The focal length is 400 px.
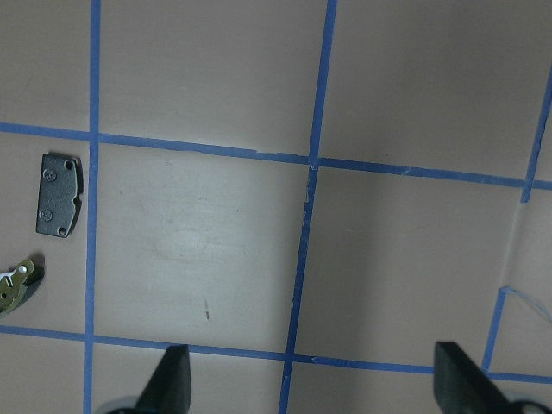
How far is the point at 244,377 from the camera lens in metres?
0.490

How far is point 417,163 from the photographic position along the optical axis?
441 millimetres

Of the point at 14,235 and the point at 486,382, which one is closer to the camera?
the point at 486,382

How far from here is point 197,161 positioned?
43.9 cm

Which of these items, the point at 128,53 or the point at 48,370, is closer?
the point at 128,53

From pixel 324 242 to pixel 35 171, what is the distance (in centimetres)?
33.1

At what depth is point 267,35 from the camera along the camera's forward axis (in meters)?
0.415

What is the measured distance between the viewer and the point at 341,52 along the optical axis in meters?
0.418

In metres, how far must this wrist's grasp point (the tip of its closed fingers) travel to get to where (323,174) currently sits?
0.301

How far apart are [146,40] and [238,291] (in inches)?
11.48

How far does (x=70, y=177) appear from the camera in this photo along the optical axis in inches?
17.05

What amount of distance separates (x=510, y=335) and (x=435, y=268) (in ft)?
0.427

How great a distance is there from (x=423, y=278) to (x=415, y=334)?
71 millimetres

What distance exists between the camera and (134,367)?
19.16 inches

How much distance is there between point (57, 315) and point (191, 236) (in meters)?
0.188

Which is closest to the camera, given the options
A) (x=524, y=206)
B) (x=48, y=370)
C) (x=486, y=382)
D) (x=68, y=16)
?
(x=486, y=382)

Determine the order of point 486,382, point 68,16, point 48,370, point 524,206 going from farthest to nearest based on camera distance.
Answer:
1. point 48,370
2. point 524,206
3. point 68,16
4. point 486,382

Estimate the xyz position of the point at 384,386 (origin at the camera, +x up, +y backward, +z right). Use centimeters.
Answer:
(-22.1, -49.5, 13.1)

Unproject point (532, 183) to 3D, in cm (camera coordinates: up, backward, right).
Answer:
(2.8, -44.7, 28.5)

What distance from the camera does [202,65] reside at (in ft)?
1.377

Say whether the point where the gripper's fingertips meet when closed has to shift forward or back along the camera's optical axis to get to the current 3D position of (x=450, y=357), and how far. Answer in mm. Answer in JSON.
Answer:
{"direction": "back", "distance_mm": 28}

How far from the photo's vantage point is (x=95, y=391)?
1.614 feet

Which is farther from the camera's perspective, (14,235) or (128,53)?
(14,235)

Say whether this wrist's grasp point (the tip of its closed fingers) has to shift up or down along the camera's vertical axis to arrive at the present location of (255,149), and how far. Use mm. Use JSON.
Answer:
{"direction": "up", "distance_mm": 122}

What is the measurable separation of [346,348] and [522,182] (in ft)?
0.912

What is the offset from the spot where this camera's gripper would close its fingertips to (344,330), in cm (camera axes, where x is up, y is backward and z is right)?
(-8.9, -31.9, 6.7)

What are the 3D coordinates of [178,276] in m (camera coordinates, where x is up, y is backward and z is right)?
(-0.079, -0.465, -0.116)
